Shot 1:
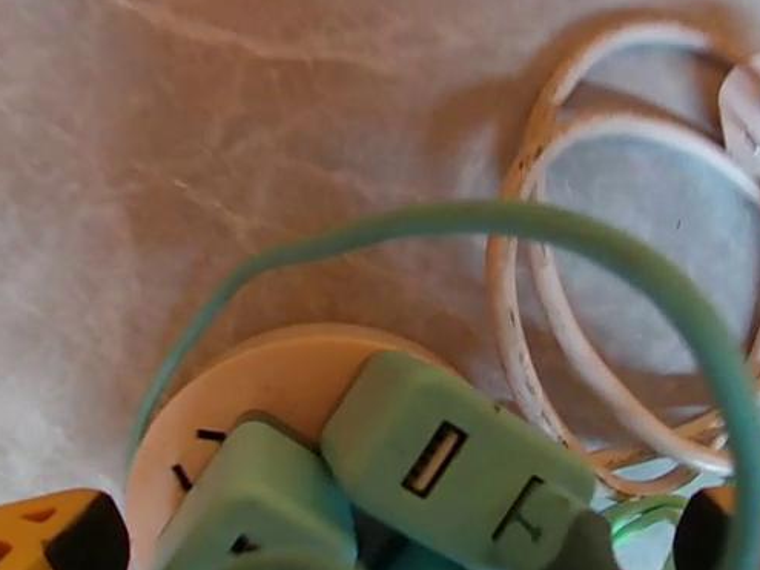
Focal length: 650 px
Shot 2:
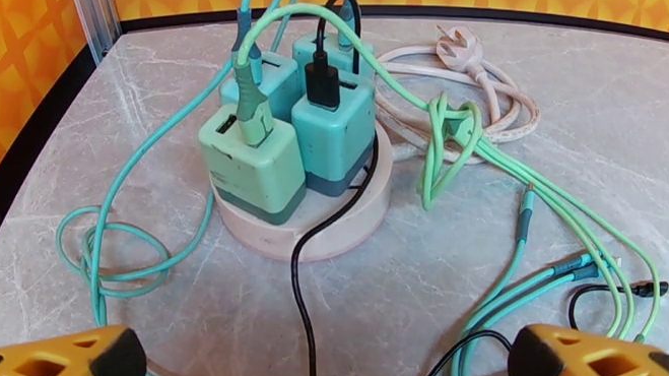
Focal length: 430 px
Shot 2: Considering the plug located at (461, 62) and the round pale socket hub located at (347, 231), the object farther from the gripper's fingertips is the plug.
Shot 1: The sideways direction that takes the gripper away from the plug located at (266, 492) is right.
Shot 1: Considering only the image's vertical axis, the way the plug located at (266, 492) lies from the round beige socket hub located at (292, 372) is down.
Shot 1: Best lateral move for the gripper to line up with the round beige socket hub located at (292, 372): left.
